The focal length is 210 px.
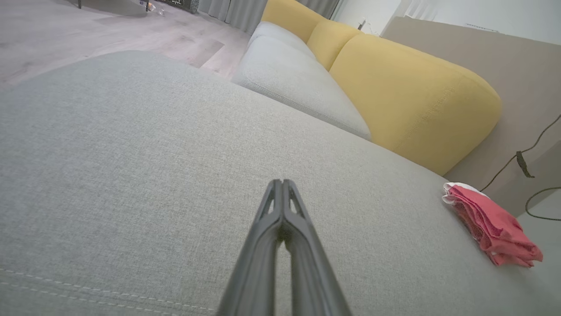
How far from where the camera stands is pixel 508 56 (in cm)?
79.2

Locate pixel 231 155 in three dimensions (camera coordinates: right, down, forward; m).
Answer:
(-0.064, -0.016, 0.283)

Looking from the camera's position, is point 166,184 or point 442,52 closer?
point 166,184

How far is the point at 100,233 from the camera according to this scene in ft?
0.552

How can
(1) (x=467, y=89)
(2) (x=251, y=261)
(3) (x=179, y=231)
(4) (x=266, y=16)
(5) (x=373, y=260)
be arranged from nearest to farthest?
(2) (x=251, y=261)
(3) (x=179, y=231)
(5) (x=373, y=260)
(1) (x=467, y=89)
(4) (x=266, y=16)

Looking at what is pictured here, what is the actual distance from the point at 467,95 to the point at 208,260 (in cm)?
87.9

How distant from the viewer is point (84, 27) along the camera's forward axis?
3.884ft

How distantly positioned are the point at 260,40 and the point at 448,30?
3.429 feet

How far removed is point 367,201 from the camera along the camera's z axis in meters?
0.341

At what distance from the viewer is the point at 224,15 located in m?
3.177

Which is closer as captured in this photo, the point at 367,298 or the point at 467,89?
the point at 367,298

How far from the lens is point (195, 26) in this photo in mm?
2249

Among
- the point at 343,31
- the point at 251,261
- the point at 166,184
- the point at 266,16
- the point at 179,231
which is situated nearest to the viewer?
the point at 251,261

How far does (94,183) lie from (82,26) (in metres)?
1.645

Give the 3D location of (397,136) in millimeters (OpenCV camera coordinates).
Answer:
(436, -115, 793)

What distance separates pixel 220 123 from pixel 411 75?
2.736 ft

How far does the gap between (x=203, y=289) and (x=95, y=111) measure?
0.238 metres

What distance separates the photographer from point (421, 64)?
81.7 cm

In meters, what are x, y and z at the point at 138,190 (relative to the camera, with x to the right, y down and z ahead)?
(-0.135, 0.022, 0.201)

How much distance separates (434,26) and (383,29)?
583mm

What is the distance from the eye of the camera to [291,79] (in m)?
0.791

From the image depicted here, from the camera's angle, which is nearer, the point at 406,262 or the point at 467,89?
the point at 406,262

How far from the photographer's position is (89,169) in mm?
194
